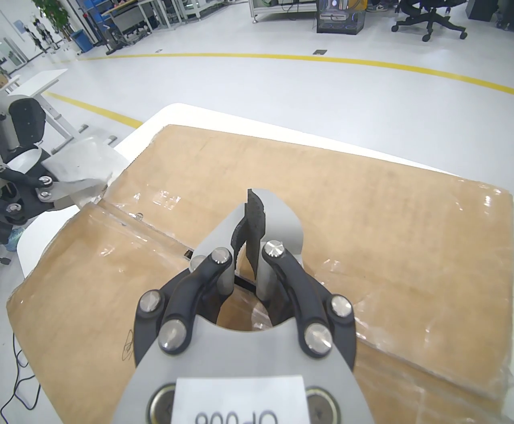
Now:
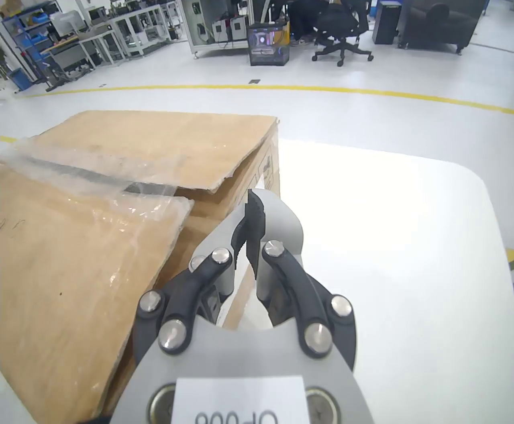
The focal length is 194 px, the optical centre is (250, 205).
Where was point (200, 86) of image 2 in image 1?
[257, 55]
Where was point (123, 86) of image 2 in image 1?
[179, 52]
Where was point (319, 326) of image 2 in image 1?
on the gripper
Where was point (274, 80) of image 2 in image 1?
[342, 51]
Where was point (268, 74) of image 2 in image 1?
[337, 44]
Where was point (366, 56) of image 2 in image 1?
[458, 32]
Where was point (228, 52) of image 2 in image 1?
[292, 16]
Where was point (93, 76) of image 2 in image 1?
[150, 40]
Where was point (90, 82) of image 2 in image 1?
[147, 47]
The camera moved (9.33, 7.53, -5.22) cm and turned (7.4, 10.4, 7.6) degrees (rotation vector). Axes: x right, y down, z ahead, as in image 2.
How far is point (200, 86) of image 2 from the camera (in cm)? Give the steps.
In image 1: (257, 55)
Lens distortion: too large to triangulate
Estimated depth ≈ 230.0 cm
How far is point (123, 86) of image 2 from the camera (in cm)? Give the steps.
In image 1: (179, 52)
Lens distortion: too large to triangulate
Estimated depth ≈ 280.2 cm
